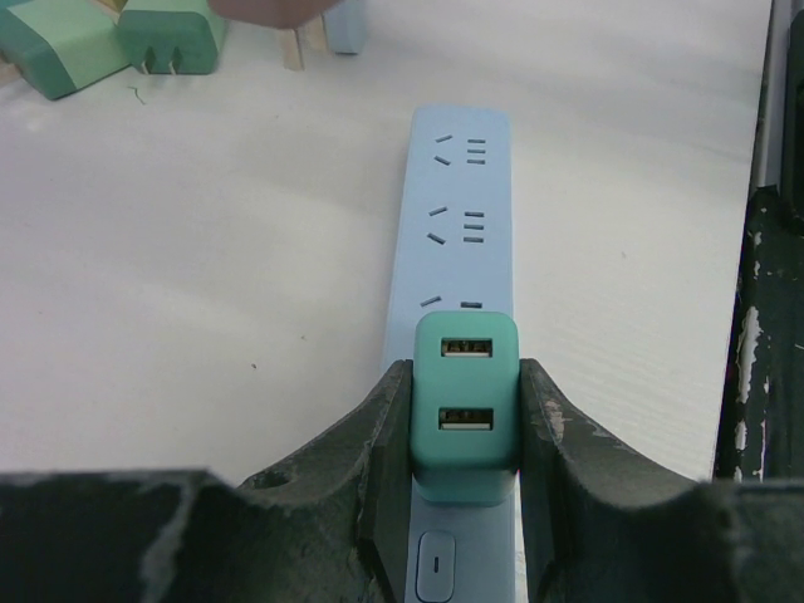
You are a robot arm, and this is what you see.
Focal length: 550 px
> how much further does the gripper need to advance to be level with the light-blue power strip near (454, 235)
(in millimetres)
~71 millimetres
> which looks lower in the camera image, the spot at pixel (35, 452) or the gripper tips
the spot at pixel (35, 452)
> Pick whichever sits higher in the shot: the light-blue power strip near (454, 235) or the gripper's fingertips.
the light-blue power strip near (454, 235)
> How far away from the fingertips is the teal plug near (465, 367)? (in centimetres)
~2.2 centimetres
